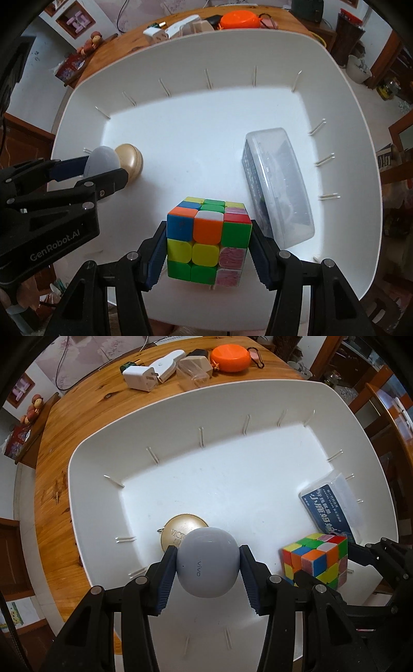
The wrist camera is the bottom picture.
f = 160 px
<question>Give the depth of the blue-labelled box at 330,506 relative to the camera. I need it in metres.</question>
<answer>Approximately 0.129 metres.</answer>
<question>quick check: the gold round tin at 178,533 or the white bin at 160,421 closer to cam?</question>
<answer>The white bin is nearer.</answer>
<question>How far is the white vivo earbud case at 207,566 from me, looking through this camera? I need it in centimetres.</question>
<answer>Approximately 10.0 centimetres.</answer>
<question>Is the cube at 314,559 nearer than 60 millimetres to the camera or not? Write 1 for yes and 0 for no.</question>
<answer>0</answer>
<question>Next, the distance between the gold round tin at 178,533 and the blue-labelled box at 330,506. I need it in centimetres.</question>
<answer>Roughly 16.0 centimetres.</answer>
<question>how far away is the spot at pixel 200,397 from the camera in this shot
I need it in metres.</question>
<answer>0.108 metres from the camera.</answer>
